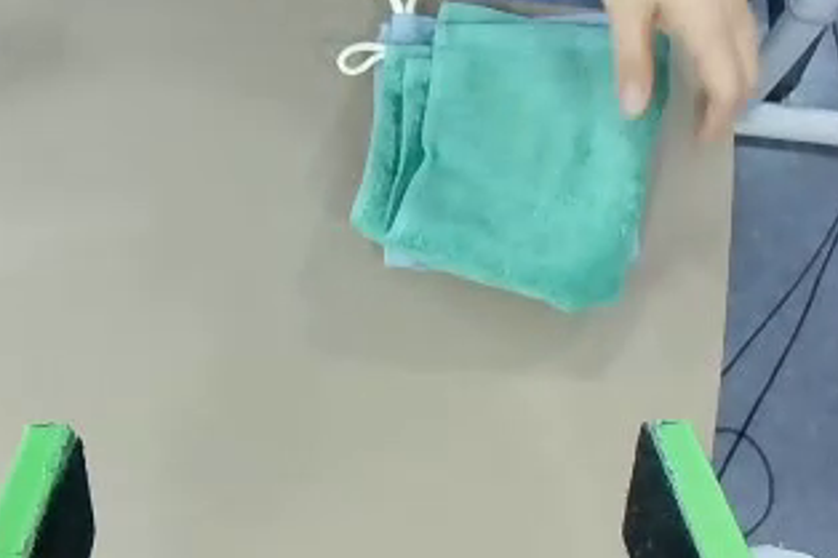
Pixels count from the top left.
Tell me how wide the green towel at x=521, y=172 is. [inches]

7.3 in

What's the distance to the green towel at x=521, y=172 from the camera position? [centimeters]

61.9 cm

